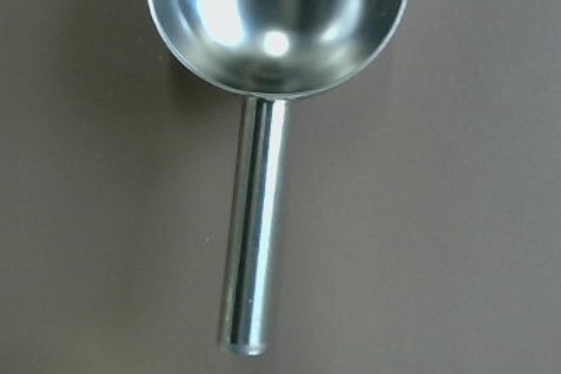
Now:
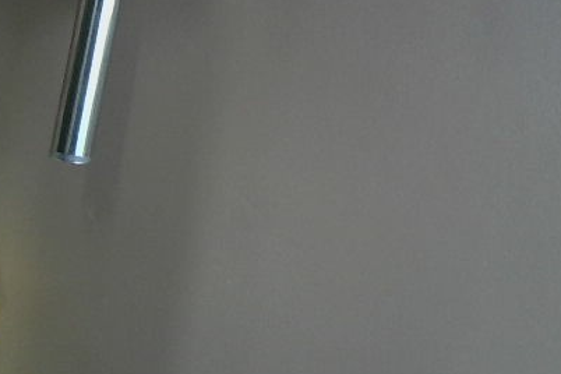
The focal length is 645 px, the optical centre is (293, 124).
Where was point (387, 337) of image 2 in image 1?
out of view
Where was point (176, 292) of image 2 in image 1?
out of view
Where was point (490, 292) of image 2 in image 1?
out of view
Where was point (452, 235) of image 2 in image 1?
out of view
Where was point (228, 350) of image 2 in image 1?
out of view
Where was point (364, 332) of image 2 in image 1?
out of view
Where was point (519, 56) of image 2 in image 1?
out of view
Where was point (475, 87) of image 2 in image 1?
out of view
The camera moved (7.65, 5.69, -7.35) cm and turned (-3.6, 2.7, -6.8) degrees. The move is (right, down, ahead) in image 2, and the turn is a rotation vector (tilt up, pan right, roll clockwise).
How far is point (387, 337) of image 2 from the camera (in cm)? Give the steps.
Same point in image 1: out of view, so can't triangulate
Depth by eye ≈ 35.6 cm
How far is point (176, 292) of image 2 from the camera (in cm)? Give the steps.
Same point in image 1: out of view, so can't triangulate
Depth by eye ≈ 35.9 cm
